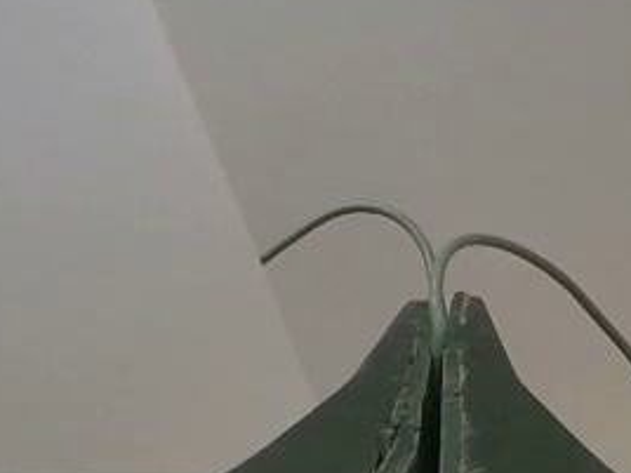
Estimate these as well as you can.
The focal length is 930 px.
(1) Estimate depth: point (257,36). [centimeters] Return JSON.
Solution: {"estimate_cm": 79}
(2) Find the depth of point (319,434). [centimeters] Return JSON.
Solution: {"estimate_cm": 9}
(3) depth check: point (330,149) beyond point (472,55)? Return JSON.
Solution: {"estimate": true}
(4) Quick one: depth of point (410,107)? [centimeters] Return JSON.
Solution: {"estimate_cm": 72}
(5) Would you say point (194,107) or point (356,405) is farther from the camera? Return JSON.
Solution: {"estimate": "point (194,107)"}
(6) distance point (194,107) and point (319,434)
[centimeters] Return JSON.
Solution: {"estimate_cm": 78}
